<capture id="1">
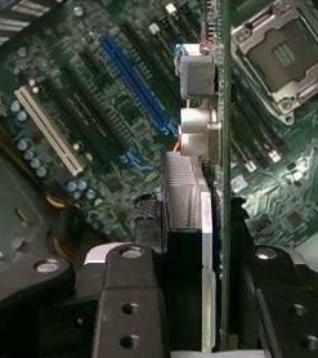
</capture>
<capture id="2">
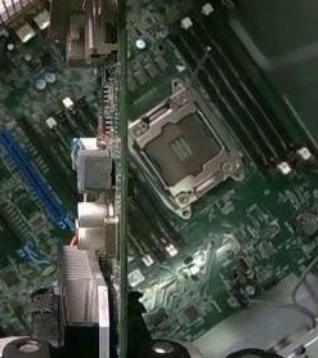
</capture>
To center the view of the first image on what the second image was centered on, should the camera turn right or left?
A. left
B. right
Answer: B
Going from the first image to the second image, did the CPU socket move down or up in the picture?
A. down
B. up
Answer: A
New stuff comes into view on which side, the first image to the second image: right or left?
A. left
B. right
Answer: B
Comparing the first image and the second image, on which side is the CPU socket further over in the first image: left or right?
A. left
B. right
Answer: B
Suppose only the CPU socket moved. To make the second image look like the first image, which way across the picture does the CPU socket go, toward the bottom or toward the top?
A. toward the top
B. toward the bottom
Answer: A
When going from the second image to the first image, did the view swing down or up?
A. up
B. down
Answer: B
